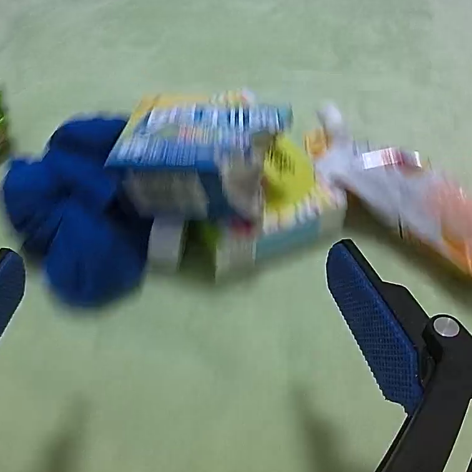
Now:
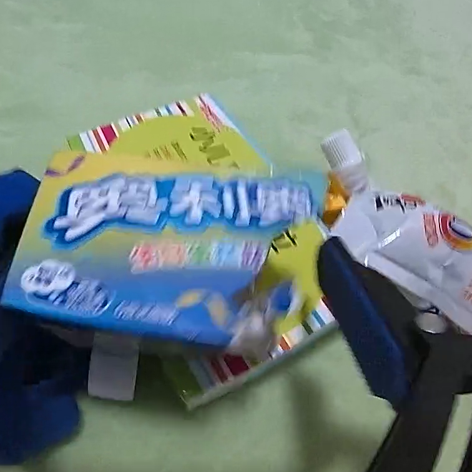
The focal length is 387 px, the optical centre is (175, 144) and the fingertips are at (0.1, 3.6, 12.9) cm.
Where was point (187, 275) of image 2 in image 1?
[210, 143]
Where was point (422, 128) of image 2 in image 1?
[420, 121]
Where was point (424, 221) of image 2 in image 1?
[382, 155]
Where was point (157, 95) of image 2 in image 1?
[211, 92]
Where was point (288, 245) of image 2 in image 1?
[287, 170]
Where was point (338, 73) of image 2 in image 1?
[355, 82]
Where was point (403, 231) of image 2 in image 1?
[367, 162]
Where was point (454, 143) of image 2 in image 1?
[447, 132]
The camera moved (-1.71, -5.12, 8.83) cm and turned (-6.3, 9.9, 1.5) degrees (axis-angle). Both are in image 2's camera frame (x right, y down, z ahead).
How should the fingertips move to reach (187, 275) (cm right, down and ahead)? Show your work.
Match in image 1: (210, 143)
Lens distortion: small
With the camera's turn undone = (210, 143) rotated by (6.3, -9.9, -1.5) degrees = (142, 100)
Parallax in y = 100 - 275 = -175 px
Pixels from centre = 100 - 144 = -44 px
Depth = (focal length · move down - pixels from centre · move ahead) / parallax = (387 · (-5.12) - (-44) · 8.83) / (-175) = (-1981.44 - (-388.52)) / (-175) = -1592.92 / (-175) = 9.1 cm
Right of the camera = (x - centre x) · depth / focal length = (187 - 175) · 9.1 / 387 = 0.3 cm
Down from the camera = (y - centre y) · depth / focal length = (275 - 144) · 9.1 / 387 = 3.1 cm
Offset = (right, down, depth) - fingertips = (0.3, 3.1, 9.1) - (0.1, 3.6, 12.9) = (0.2, -0.5, -3.8) cm
Between the fingers? maybe
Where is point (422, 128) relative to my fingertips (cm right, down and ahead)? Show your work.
Match in image 1: (420, 121)
Lens distortion: significant, but it mostly cancels in the depth
With the camera's turn undone = (420, 121) rotated by (6.3, -9.9, -1.5) degrees = (336, 76)
Parallax in x = 336 - 422 = -86 px
Pixels from centre = 336 - 175 = 161 px
Depth = (focal length · move right - pixels from centre · move ahead) / parallax = (387 · (-1.71) - 161 · 8.83) / (-86) = (-661.77 - 1421.63) / (-86) = -2083.4 / (-86) = 24.2 cm
Right of the camera ≈ 18.2 cm
Down from the camera ≈ -1.2 cm
Offset = (right, down, depth) - fingertips = (18.2, -1.2, 24.2) - (0.1, 3.6, 12.9) = (18.1, -4.8, 11.3) cm
Between the fingers? no
